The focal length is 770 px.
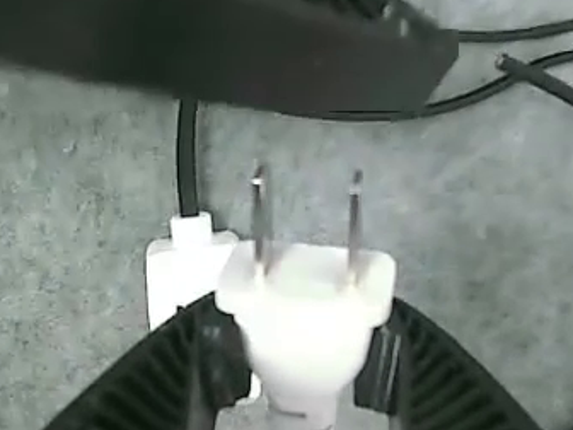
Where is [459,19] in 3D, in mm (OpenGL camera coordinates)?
(53, 60, -232)

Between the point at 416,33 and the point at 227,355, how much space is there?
0.054 meters

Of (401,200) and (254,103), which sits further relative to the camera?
(401,200)

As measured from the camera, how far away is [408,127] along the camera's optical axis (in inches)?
9.36

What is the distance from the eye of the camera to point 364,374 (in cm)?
11.9

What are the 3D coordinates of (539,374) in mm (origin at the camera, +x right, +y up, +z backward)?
(89, -56, -265)

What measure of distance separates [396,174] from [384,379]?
133 mm

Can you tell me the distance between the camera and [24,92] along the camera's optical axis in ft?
0.729

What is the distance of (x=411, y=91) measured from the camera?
10.4cm

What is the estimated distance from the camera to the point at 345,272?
0.386 ft

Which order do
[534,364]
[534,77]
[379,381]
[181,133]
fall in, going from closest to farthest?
1. [379,381]
2. [534,77]
3. [181,133]
4. [534,364]

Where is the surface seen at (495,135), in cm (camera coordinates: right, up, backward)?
(6.7, 2.6, -24.2)

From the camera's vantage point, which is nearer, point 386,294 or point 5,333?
point 386,294

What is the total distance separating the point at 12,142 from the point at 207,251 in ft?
0.206

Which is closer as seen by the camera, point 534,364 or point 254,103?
point 254,103

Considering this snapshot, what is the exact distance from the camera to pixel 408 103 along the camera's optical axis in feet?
0.345

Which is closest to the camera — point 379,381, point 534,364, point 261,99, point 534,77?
point 261,99

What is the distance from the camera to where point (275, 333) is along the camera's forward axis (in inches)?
4.50

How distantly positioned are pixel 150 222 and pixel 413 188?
0.270 ft

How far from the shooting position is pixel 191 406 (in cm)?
10.4

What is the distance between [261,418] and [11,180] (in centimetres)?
10.8

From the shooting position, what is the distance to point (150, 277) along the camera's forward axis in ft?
0.720

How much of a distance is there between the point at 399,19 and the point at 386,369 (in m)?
0.051
